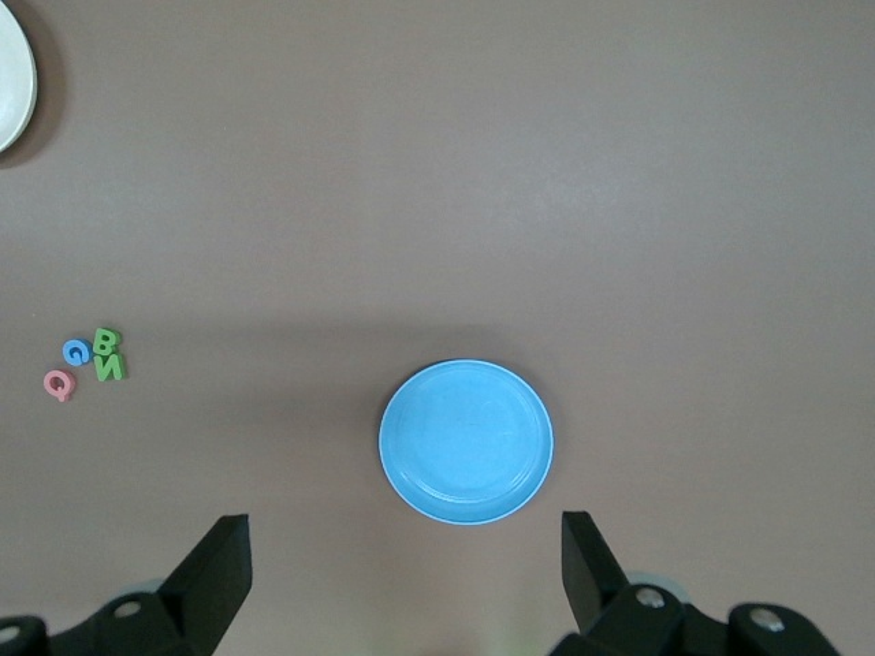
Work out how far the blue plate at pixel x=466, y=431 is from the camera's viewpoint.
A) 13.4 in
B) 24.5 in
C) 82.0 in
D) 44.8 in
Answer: B)
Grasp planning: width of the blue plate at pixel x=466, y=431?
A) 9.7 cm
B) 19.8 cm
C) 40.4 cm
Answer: B)
